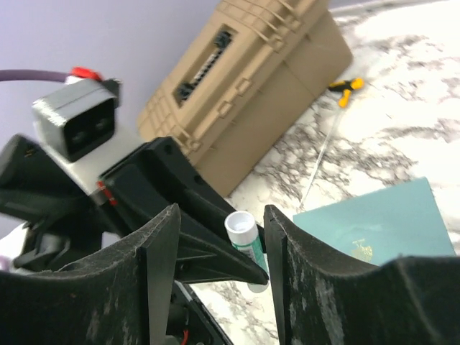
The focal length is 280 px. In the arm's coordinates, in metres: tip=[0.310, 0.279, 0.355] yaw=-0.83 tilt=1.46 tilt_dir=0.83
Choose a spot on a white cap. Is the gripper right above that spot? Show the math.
White cap: pixel (244, 238)
Going straight down, the gripper lands at: (404, 290)
Error right in the picture: about -0.015 m
Error up in the picture: about -0.002 m
Picture right, in the arm's axes = (cos(yaw), sin(yaw)) = (cos(-0.83), sin(-0.83)) = (0.675, -0.738)
Picture up, in the arm's axes = (-sin(yaw), cos(yaw)) = (0.738, 0.675)
Move = error right * picture right + error up * picture up = -0.015 * (0.675, -0.738) + (-0.002) * (0.738, 0.675) = (-0.012, 0.010) m
New position = tip + move = (0.310, 0.279) + (-0.012, 0.010) = (0.298, 0.289) m
Length of the move = sqrt((-0.012)^2 + 0.010^2) = 0.016 m
Lined up (within 0.02 m)? 0.016 < 0.02, so yes
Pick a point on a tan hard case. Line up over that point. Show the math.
Tan hard case: pixel (244, 94)
Going straight down, the gripper lands at: (404, 290)
Error right in the picture: about -0.111 m
Error up in the picture: about 0.309 m
Picture right, in the arm's axes = (cos(yaw), sin(yaw)) = (cos(-0.83), sin(-0.83)) = (0.675, -0.738)
Picture up, in the arm's axes = (-sin(yaw), cos(yaw)) = (0.738, 0.675)
Move = error right * picture right + error up * picture up = -0.111 * (0.675, -0.738) + 0.309 * (0.738, 0.675) = (0.153, 0.290) m
New position = tip + move = (0.310, 0.279) + (0.153, 0.290) = (0.463, 0.569) m
Length of the move = sqrt(0.153^2 + 0.290^2) = 0.328 m
Lined up to begin with (within 0.02 m)? 0.328 >= 0.02, so no
